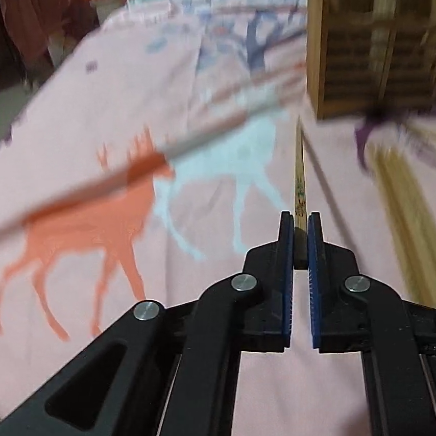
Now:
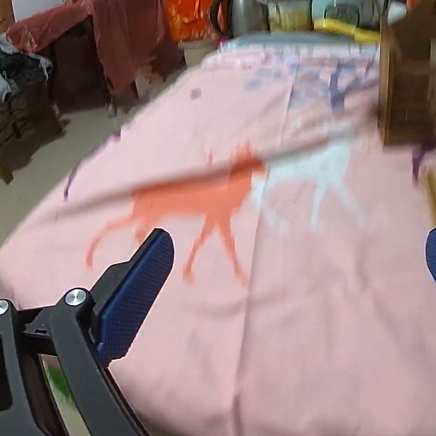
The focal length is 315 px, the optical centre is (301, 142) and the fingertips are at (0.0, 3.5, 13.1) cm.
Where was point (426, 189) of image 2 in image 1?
[376, 176]
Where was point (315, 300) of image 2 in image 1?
[254, 359]
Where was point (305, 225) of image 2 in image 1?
[226, 244]
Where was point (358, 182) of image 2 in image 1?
[288, 172]
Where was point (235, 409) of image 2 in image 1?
out of view
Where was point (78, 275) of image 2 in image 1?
out of view
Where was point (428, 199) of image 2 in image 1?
[381, 189]
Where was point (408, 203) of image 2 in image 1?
[355, 195]
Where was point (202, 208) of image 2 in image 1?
[100, 235]
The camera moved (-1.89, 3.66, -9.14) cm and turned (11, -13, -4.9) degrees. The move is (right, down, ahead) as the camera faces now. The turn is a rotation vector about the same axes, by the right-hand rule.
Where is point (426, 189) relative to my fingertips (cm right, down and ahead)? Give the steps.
Match in image 1: (376, 176)
Lens distortion: small
Corrected for the turn = (376, 176) rotated by (-11, 13, 4.9) degrees = (456, 256)
Shift in y = 256 - 189 = 67 px
Pixels from centre = 256 - 142 = 114 px
Depth = (focal length * move down - pixels from centre * move ahead) / shift = (315 * 3.66 - 114 * (-9.14)) / 67 = (1152.9 - (-1041.96)) / 67 = 2194.86 / 67 = 32.8 cm
Right of the camera ≈ 13.8 cm
Down from the camera ≈ 5.2 cm
From the fingertips = (right, down, depth) - fingertips = (13.8, 5.2, 32.8) - (0.0, 3.5, 13.1) = (13.8, 1.7, 19.7) cm
Between the fingers? no
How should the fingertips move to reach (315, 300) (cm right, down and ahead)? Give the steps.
Match in image 1: (254, 359)
Lens distortion: too large to triangulate
Estimated depth ≈ 23.1 cm
Right of the camera ≈ 1.2 cm
Down from the camera ≈ 12.7 cm
From the fingertips = (right, down, depth) - fingertips = (1.2, 12.7, 23.1) - (0.0, 3.5, 13.1) = (1.2, 9.2, 10.0) cm
Between the fingers? no
